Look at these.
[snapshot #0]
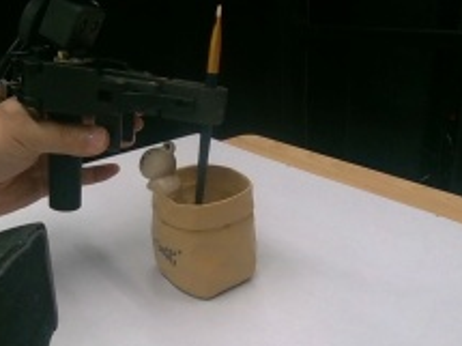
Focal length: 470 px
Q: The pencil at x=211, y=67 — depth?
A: 12.6 in
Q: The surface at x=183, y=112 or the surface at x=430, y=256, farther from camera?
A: The surface at x=430, y=256
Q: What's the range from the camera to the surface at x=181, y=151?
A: 25.9 in
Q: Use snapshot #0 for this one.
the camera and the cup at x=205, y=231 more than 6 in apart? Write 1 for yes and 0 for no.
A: 1
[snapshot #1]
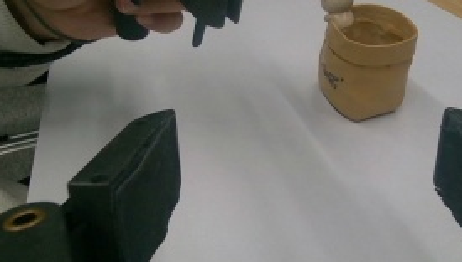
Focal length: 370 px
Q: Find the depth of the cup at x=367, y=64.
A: 10.7 in
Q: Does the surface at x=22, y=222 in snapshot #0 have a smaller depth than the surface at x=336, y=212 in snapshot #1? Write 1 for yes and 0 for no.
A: 0
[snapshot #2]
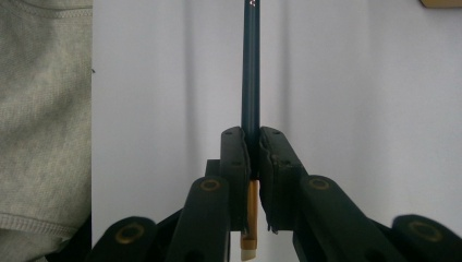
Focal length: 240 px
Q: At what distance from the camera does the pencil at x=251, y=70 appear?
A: 3.3 in
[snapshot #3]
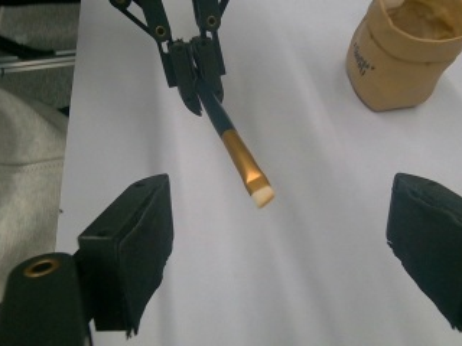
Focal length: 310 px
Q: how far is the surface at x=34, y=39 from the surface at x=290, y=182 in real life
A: 60.4 in
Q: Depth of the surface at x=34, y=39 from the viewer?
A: 53.8 in
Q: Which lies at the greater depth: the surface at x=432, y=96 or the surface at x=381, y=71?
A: The surface at x=432, y=96
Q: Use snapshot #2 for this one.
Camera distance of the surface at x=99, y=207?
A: 7.4 in
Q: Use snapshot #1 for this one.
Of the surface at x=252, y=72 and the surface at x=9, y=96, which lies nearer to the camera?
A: The surface at x=252, y=72
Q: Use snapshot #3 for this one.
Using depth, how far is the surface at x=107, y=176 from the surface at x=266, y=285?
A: 5.6 in
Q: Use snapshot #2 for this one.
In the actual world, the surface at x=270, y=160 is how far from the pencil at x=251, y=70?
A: 1.3 in
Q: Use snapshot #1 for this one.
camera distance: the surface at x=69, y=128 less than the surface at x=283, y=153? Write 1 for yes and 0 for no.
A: 0
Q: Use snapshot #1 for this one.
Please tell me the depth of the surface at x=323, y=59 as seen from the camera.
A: 12.5 in
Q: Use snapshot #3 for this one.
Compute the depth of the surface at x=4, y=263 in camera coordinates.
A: 9.0 in
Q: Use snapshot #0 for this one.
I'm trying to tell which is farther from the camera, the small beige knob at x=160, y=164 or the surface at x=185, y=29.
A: The surface at x=185, y=29
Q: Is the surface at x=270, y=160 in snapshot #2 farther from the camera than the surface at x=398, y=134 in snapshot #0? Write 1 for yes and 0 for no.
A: 0
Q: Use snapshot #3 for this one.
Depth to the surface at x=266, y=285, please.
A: 8.0 in
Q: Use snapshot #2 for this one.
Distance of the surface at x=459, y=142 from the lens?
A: 7.1 in
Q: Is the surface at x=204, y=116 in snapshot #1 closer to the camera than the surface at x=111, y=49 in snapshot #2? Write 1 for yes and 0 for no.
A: 0
